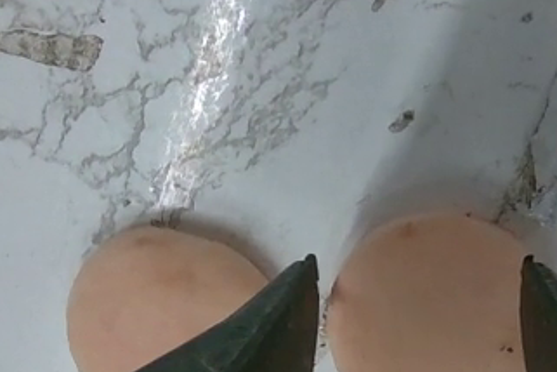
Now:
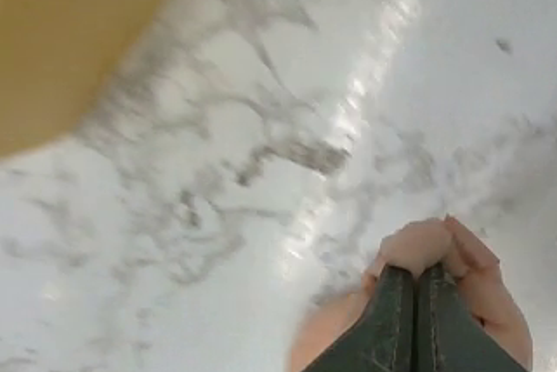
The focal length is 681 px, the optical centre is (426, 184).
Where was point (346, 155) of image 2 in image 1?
[98, 42]
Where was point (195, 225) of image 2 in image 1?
out of view
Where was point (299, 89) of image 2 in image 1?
out of view
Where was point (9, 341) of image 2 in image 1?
out of view
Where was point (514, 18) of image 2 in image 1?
out of view
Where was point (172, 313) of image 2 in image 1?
out of view
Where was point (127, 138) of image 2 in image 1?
out of view
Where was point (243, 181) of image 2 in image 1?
out of view
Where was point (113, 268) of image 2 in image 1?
out of view
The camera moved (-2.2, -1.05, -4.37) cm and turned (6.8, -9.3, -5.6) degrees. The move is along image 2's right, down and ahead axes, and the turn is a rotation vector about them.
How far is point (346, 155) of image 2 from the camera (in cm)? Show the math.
Match in image 1: (98, 42)
Lens distortion: small
Without the rotation = (98, 42) rotated by (-6.8, 9.3, 5.6) degrees = (240, 107)
Disparity in x = 240 − 346 = -106 px
Pixels from centre = 240 − 426 = -186 px
Depth = (focal length × move right − pixels from centre × move ahead) ÷ disparity = (681 × (-2.2) − (-186) × (-4.37)) ÷ (-106) = (-1498.2 − 812.82) ÷ (-106) = -2311.02 ÷ (-106) = 21.8 cm
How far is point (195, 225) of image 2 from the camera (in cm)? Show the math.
Match in image 1: out of view, so can't triangulate
Depth ≈ 23.6 cm
